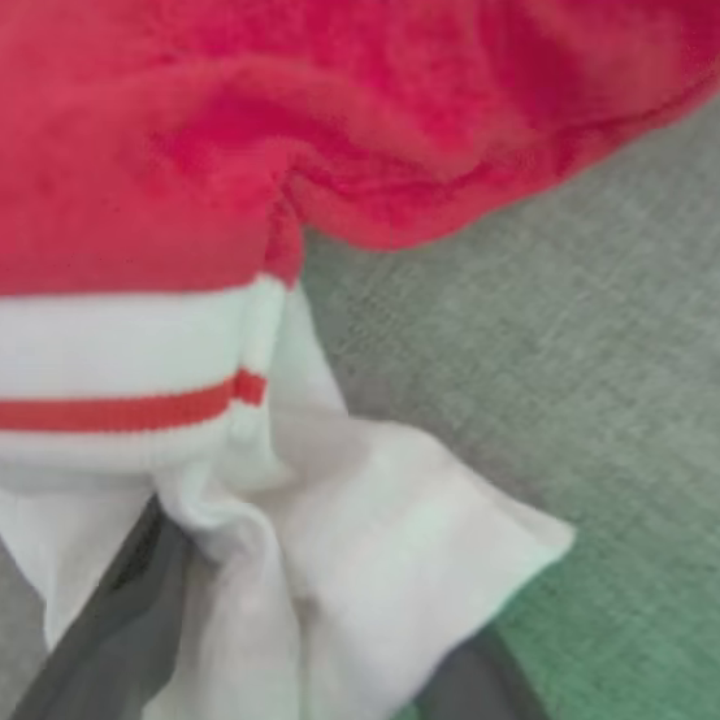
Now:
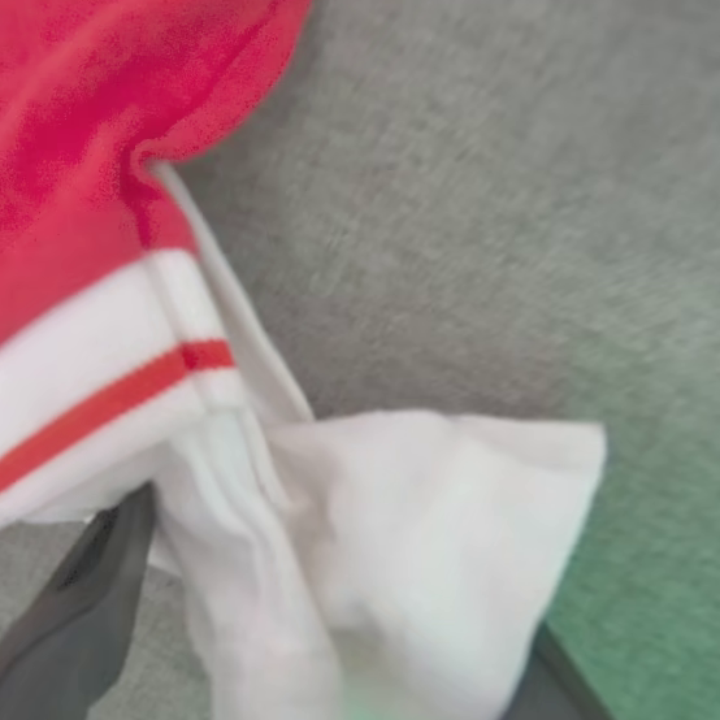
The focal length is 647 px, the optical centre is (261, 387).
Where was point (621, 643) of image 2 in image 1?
out of view
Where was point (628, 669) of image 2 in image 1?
out of view
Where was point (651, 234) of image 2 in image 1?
out of view
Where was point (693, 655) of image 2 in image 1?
out of view
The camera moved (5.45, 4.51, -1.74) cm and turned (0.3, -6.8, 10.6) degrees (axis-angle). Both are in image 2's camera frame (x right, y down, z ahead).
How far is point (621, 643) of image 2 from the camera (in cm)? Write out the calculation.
Same point in image 1: out of view, so can't triangulate
Estimated depth ~ 8.9 cm
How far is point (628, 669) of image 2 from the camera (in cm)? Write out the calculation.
Same point in image 1: out of view, so can't triangulate
Estimated depth ~ 9.0 cm
